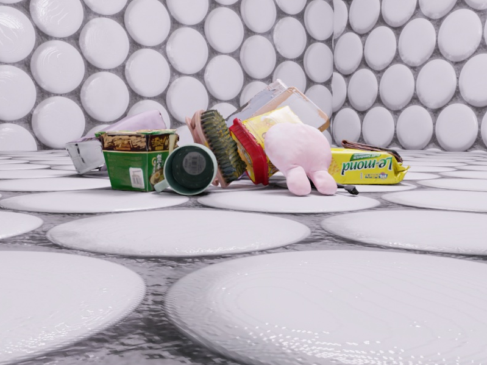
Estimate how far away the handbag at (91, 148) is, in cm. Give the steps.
Edge pixels: (72, 161), (163, 119)
Physical size ≈ 23.9 cm
Size in the image = √((163 − 72)² + (161 − 119)²) = 100 px
Focal length ≈ 560 px
Depth = focal length × physical size ÷ size in the image = 560 × 23.9 ÷ 100 = 133.8 cm
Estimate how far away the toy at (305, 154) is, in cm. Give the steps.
Edge pixels: (265, 152), (331, 152)
Physical size ≈ 11.3 cm
Size in the image = 331 − 265 = 66 px
Depth = focal length × physical size ÷ size in the image = 560 × 11.3 ÷ 66 = 95.9 cm
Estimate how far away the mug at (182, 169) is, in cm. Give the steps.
Edge pixels: (163, 169), (217, 169)
Physical size ≈ 9.1 cm
Size in the image = 217 − 163 = 54 px
Depth = focal length × physical size ÷ size in the image = 560 × 9.1 ÷ 54 = 94.4 cm
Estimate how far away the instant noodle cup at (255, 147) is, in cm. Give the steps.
Edge pixels: (237, 118), (264, 185)
Physical size ≈ 13.7 cm
Size in the image = √((264 − 237)² + (185 − 118)²) = 72 px
Depth = focal length × physical size ÷ size in the image = 560 × 13.7 ÷ 72 = 106.6 cm
